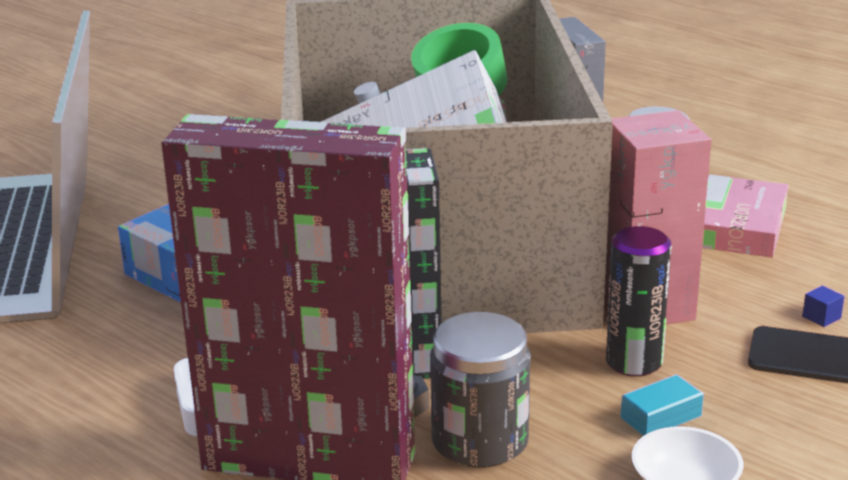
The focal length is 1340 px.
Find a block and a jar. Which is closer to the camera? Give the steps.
Block: at (823, 306), depth: about 130.0 cm
Jar: at (480, 389), depth: about 108.0 cm
Depths: 108.0 < 130.0
Answer: jar
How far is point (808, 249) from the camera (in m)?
1.450
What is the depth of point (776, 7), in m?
2.178
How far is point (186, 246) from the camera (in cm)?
102.6
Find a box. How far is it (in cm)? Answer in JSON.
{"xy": [743, 215], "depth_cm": 145.8}
